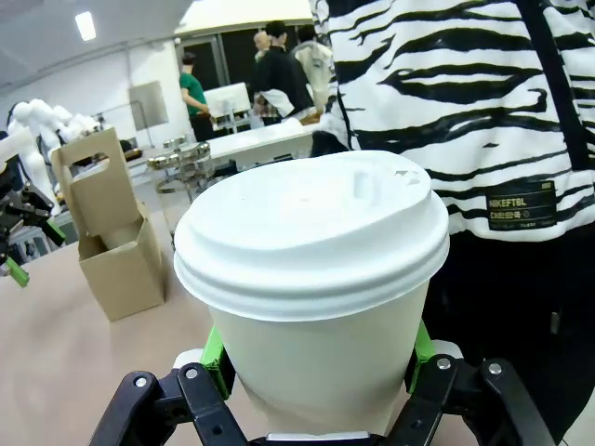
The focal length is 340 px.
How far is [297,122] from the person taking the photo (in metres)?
1.713

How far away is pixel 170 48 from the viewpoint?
5398 millimetres

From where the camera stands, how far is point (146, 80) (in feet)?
17.579

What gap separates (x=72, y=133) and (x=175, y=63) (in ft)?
15.518

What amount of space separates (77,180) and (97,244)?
101mm

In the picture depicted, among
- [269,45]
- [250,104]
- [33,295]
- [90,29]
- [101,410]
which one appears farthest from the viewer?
[250,104]

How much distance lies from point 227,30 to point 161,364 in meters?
6.905

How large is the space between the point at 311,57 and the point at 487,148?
122.61 inches

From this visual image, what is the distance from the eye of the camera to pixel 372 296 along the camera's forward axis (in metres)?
0.075

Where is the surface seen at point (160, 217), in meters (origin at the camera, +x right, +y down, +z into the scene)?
(-0.315, -0.031, 0.729)

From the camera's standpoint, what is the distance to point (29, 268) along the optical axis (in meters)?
0.601

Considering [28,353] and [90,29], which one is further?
[90,29]

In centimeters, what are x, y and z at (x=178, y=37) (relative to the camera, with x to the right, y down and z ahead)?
(-224.3, -365.4, 534.8)

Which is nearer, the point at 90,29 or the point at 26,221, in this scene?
the point at 26,221

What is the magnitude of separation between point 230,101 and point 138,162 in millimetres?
3291

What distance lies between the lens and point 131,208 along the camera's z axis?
1.406ft

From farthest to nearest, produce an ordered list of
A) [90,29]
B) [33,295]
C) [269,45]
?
1. [90,29]
2. [269,45]
3. [33,295]

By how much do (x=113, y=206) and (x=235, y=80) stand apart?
6508 mm

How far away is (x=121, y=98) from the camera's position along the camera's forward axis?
5217mm

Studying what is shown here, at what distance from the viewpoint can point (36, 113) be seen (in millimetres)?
1484

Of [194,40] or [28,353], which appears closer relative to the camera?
[28,353]

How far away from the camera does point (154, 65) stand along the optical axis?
210.86 inches

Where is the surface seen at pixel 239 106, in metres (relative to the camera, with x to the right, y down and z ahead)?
(-0.879, -1.875, 4.770)
